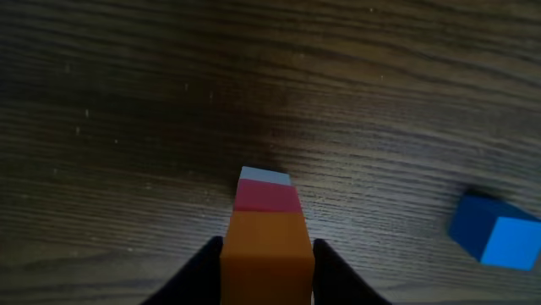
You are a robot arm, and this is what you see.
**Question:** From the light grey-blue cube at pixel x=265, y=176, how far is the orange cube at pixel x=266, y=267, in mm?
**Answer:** 63 mm.

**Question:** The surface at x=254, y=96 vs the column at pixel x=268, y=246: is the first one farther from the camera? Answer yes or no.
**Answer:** Yes.

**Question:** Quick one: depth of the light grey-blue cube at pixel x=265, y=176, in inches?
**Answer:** 5.4 in.

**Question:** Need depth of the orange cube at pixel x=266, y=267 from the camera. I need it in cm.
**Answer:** 7.8 cm.

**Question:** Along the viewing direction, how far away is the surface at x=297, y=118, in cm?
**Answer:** 14.3 cm.

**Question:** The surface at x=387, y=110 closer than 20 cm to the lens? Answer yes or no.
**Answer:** Yes.

